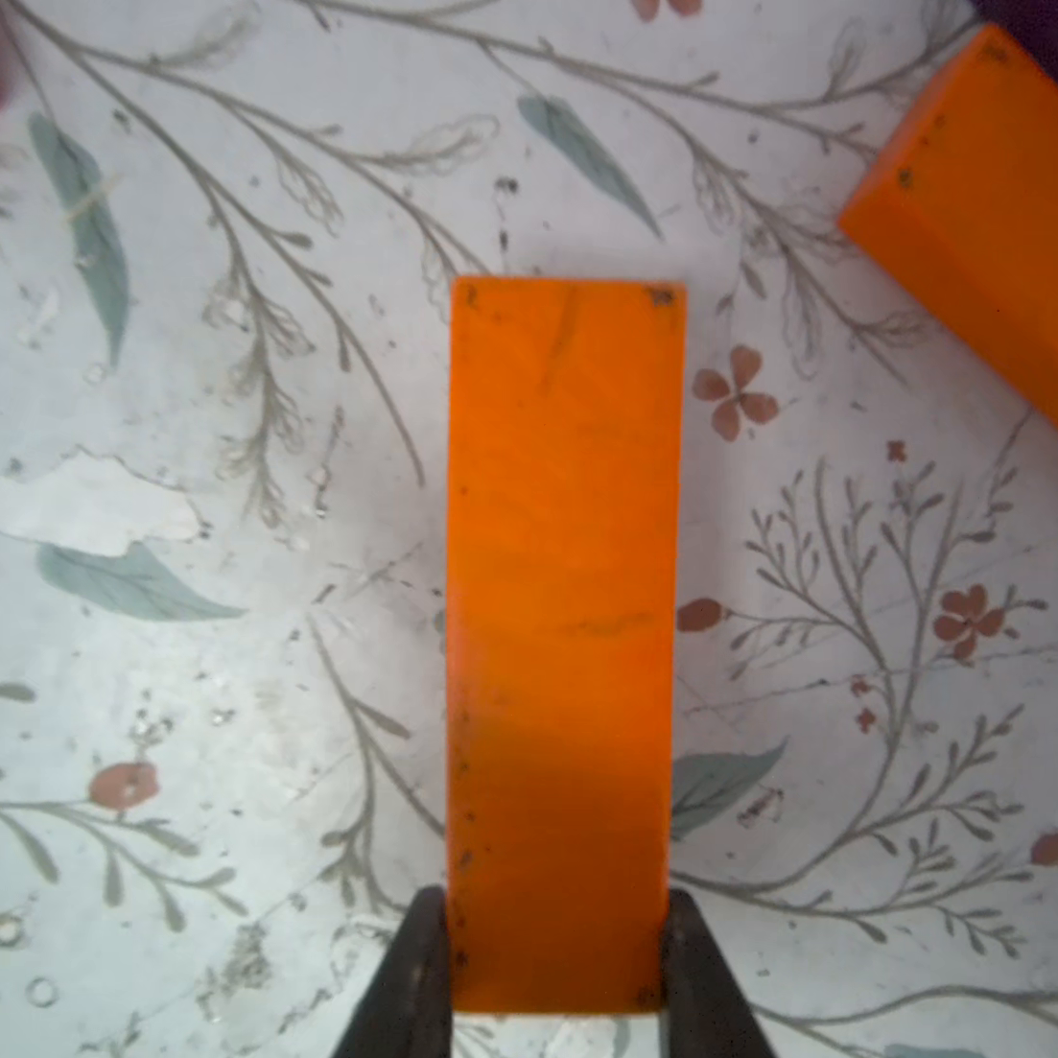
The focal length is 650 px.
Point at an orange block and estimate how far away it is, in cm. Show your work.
Location: (539, 437)
Edge pixels: (447, 644), (672, 651)
Span in the image = √((672 − 447)² + (651 − 644)²) = 225 px
Actual span ≈ 2.9 cm
Depth = focal length × actual span ÷ span in the image = 650 × 2.9 ÷ 225 = 8.4 cm
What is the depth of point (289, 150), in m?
0.10
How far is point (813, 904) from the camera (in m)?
0.12
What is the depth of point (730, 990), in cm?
7.3
